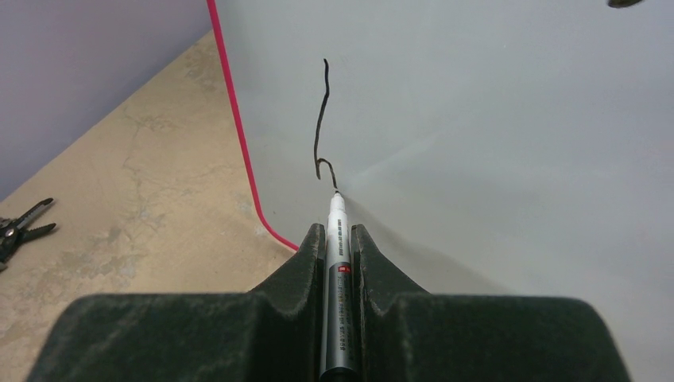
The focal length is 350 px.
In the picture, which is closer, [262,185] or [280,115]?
[280,115]

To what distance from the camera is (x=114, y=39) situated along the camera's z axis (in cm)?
46.2

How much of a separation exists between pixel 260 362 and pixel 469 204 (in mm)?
143

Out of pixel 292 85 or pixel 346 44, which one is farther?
pixel 292 85

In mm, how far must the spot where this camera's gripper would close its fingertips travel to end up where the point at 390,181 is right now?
53

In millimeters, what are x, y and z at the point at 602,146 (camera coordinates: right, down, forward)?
(87, -16, 114)

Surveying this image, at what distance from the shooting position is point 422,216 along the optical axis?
0.179m

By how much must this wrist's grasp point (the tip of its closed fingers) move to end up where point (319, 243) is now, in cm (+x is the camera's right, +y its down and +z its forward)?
(-0.7, -0.9, -2.3)

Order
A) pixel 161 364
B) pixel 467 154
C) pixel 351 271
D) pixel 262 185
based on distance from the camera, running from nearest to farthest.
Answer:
pixel 161 364
pixel 351 271
pixel 467 154
pixel 262 185

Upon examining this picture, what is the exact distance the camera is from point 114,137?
1.423 feet

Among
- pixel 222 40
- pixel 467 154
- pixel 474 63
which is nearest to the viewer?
pixel 474 63

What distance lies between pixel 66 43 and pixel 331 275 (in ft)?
1.694

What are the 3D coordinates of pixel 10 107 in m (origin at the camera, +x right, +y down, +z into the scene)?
(-0.395, -0.104, 0.406)

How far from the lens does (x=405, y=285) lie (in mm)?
88

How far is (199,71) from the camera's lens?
48.0cm

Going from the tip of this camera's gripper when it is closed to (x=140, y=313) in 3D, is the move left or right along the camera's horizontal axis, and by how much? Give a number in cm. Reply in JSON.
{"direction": "left", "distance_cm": 1.8}

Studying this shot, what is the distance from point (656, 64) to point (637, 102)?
11mm

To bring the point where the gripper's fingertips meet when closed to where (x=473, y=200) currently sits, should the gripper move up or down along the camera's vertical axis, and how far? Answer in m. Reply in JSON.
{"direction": "up", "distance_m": 0.024}

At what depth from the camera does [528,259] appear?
155 millimetres

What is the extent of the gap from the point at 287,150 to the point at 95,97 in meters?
0.409

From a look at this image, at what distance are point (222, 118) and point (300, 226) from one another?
22.8 centimetres

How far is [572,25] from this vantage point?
102 mm

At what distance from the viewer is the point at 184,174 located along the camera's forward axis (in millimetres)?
374

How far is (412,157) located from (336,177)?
0.179ft

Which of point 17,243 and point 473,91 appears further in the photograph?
point 17,243

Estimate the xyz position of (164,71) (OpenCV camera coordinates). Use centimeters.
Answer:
(-26.0, -18.1, 49.8)

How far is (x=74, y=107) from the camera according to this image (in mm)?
454
